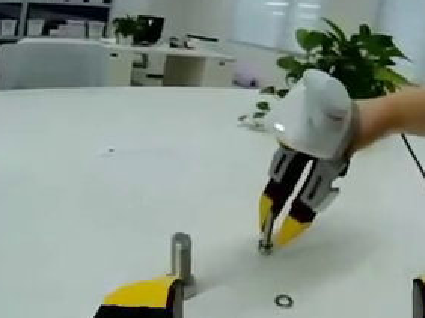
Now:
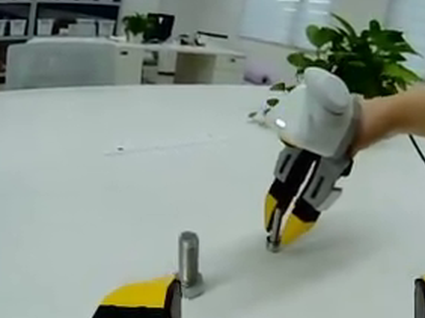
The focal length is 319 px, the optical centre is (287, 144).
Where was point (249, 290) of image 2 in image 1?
[242, 291]
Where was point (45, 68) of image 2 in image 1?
[36, 69]
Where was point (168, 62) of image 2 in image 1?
[157, 65]
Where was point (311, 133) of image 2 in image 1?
[310, 136]
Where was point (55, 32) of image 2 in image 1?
[45, 32]
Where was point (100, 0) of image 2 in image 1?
[90, 1]
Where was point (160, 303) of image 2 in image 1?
[162, 303]
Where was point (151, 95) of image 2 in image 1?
[142, 97]
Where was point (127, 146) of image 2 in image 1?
[118, 148]
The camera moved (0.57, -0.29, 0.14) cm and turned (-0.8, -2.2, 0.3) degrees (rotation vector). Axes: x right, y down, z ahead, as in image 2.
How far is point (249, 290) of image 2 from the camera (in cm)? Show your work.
Match in image 1: (242, 291)
Lens distortion: too large to triangulate
Depth ~ 30.8 cm
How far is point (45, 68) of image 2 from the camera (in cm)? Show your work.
Match in image 1: (36, 69)
Lens distortion: too large to triangulate
Depth ~ 120.5 cm
